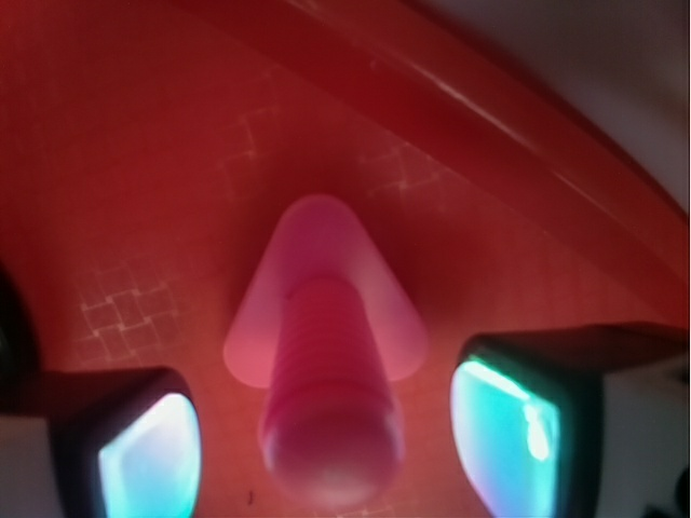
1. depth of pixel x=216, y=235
Around 0.099m
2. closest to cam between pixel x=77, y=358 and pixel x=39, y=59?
Pixel x=39, y=59
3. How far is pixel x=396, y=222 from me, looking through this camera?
Around 0.099m
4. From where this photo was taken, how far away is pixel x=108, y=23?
Around 0.085m
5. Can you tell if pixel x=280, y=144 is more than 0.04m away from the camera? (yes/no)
Yes
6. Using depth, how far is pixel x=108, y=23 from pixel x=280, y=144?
Around 0.055m
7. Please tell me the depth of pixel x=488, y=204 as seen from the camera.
Around 0.099m
